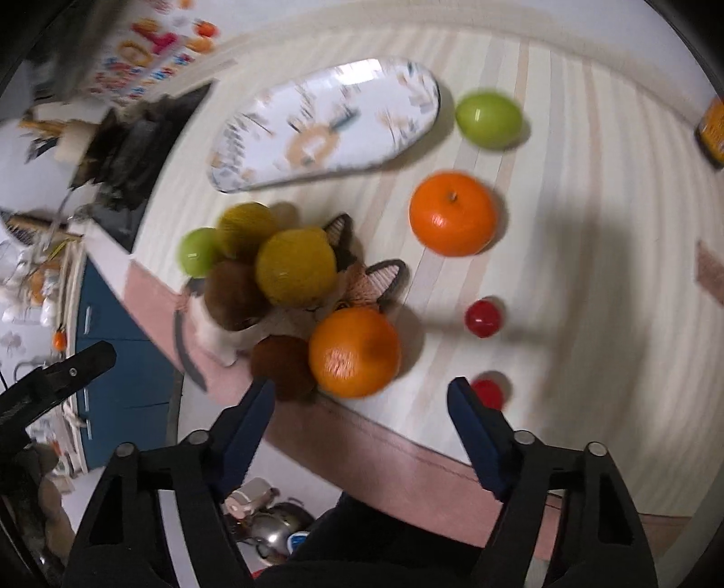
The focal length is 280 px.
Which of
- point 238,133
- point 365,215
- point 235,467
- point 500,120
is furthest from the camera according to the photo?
point 238,133

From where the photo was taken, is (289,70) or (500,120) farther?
(289,70)

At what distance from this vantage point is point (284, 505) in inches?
42.24

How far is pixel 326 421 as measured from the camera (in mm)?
229

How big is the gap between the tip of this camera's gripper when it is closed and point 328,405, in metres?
0.12

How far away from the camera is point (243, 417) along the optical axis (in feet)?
0.26

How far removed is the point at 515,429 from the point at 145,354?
153.9 centimetres

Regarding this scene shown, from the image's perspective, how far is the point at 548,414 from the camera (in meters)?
0.17

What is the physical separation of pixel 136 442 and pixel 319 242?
1.75m

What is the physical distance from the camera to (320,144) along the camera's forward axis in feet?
0.84

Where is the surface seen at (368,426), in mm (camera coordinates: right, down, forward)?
(7, 98, 216)

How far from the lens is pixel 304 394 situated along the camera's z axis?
0.717ft

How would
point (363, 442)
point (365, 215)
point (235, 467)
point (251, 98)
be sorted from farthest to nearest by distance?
point (251, 98)
point (365, 215)
point (363, 442)
point (235, 467)

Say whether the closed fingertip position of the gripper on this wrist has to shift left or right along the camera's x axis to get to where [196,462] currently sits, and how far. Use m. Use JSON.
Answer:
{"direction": "left", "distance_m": 0.045}

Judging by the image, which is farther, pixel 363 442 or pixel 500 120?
pixel 363 442

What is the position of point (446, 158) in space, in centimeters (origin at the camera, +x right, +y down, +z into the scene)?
(7.8, -13.3, 21.7)

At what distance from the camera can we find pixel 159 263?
13.82 inches

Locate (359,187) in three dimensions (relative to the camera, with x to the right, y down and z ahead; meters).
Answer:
(-0.001, -0.111, 0.242)

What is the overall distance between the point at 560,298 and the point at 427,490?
0.615 ft

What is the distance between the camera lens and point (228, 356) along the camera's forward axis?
10.83 inches

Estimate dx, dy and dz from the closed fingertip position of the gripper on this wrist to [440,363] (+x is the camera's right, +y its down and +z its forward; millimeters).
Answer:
(60, 6, 73)

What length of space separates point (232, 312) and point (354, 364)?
0.11 m

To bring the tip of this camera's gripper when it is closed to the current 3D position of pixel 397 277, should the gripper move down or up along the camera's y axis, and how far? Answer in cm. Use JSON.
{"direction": "up", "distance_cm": 6.0}

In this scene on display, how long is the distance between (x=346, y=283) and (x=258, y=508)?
1.37 metres

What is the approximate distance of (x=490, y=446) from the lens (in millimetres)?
68

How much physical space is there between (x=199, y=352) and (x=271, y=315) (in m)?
0.12

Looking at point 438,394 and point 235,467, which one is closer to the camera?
point 235,467
